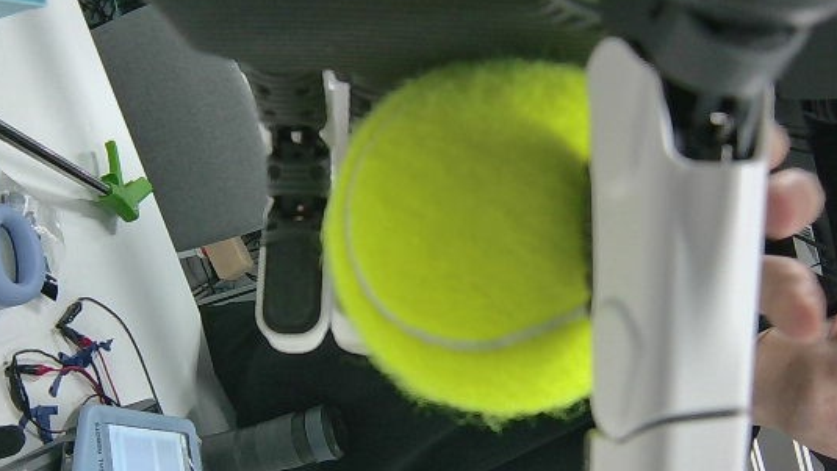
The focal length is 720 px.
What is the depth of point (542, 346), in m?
0.110
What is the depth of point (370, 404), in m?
1.026
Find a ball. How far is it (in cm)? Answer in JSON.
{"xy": [462, 240], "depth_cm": 10.6}
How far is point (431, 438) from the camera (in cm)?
101.5
